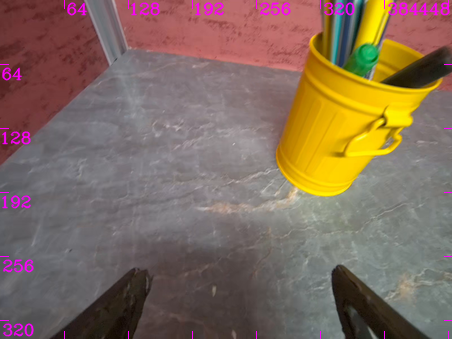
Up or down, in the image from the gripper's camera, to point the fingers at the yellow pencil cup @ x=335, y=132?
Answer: Up.
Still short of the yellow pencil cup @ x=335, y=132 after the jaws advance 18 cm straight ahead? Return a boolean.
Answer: False
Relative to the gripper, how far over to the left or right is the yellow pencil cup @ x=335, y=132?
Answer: Right by 7.5 cm.
